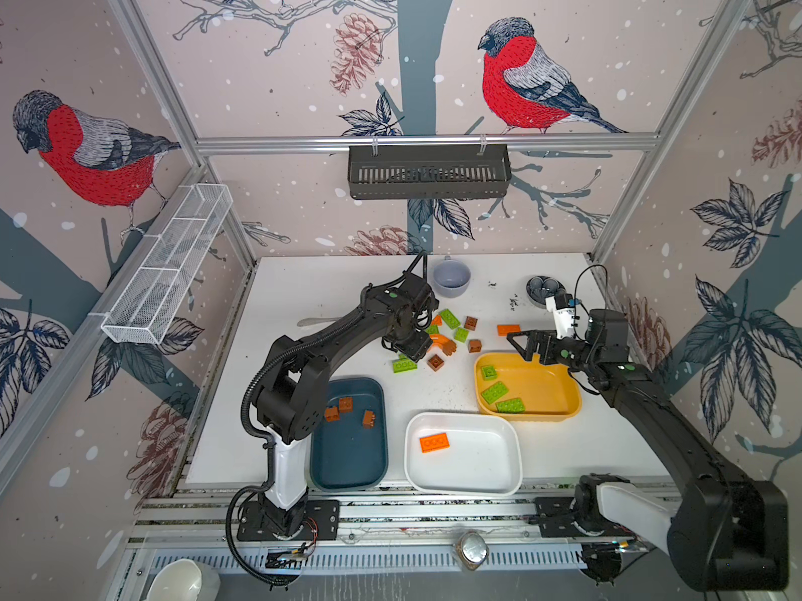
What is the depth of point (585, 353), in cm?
69.6
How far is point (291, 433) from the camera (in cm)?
50.6
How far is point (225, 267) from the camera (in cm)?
115.7
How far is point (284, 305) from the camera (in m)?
1.132
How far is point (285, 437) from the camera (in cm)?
51.5
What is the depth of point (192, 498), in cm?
80.0
